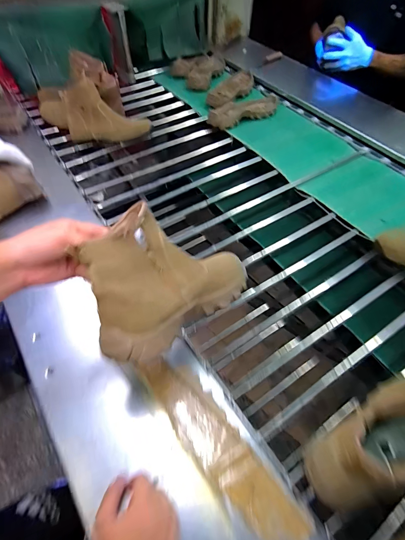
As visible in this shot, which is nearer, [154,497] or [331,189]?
[154,497]

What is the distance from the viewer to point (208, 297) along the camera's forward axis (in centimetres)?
42.5

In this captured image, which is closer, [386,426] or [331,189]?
[386,426]

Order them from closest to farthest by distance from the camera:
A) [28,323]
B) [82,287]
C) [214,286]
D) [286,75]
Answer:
[214,286] → [28,323] → [82,287] → [286,75]

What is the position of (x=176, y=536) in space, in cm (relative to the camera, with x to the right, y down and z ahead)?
(-3.0, 31.3, 34.3)

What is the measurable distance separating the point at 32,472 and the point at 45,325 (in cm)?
78.6

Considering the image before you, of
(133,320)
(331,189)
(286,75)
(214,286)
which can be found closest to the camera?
(133,320)

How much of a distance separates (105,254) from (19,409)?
106.8 centimetres

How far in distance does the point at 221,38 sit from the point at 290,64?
30.0cm

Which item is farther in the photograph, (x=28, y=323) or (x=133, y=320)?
(x=28, y=323)

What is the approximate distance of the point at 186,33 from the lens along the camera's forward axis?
1.19 metres

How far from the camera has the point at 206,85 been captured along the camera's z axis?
1.12 meters

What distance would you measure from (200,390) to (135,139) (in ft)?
2.40

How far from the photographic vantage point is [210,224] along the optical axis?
0.73 meters

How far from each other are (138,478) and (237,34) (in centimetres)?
155.2

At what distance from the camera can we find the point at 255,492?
38.4 cm

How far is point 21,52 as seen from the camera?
3.273 feet

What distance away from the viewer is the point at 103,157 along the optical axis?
2.963 feet

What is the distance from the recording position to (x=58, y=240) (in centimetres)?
34.1

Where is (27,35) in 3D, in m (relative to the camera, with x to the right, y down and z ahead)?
(-0.555, -0.746, 0.961)

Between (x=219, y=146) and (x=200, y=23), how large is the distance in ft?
1.95

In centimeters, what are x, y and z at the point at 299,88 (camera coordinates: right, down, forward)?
(38.3, -72.1, 120.1)

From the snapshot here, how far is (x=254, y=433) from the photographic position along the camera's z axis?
1.525ft
